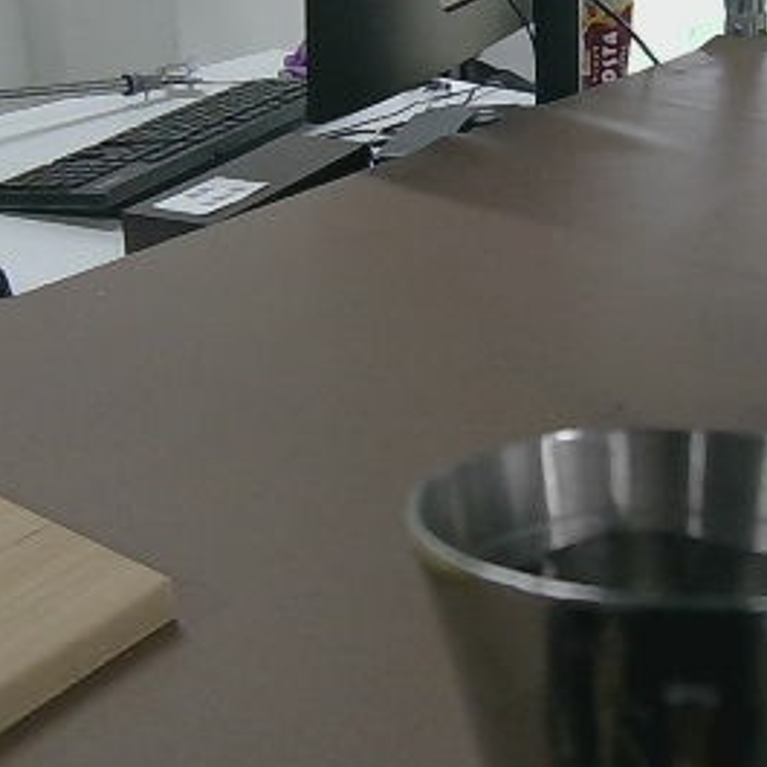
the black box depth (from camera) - 44 inches
